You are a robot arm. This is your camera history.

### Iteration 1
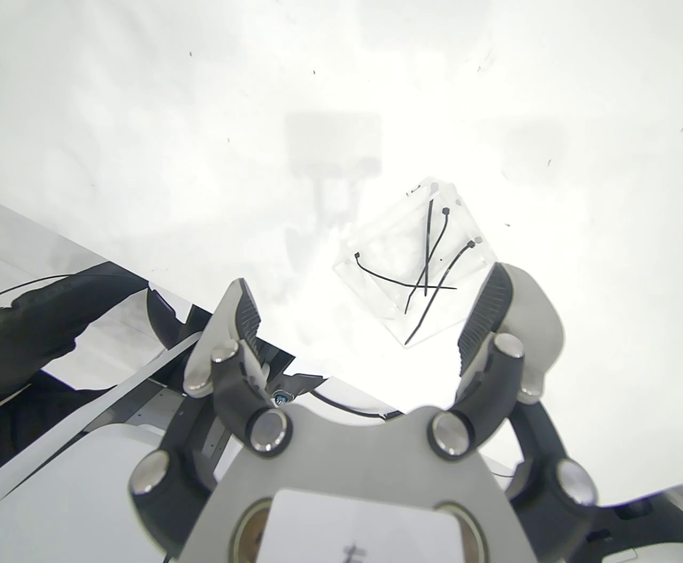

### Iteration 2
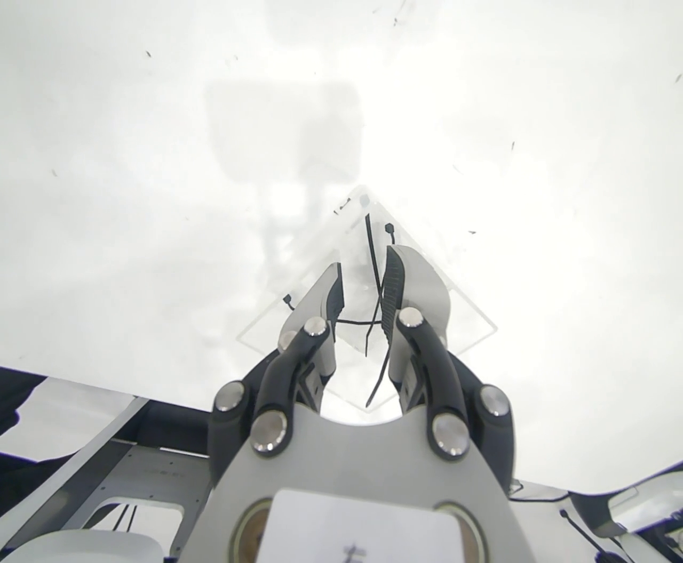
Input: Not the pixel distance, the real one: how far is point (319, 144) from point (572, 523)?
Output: Somewhere around 365.1 cm.
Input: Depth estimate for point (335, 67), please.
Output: Roughly 10.2 cm.
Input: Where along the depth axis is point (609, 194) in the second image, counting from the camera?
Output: Looks like 13.5 cm.
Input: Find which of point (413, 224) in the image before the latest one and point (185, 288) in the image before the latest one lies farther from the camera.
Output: Point (185, 288) in the image before the latest one is the more distant one.
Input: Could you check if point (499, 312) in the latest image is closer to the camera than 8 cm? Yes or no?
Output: no
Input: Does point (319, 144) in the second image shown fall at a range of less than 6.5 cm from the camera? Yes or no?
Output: no
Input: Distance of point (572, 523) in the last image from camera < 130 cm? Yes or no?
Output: no
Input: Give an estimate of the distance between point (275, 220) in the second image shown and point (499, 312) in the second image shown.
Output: I'd say 16.2 cm.
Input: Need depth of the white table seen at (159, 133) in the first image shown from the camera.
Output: Maybe 17.2 cm.
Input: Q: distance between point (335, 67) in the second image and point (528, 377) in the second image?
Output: It's about 26.0 cm.
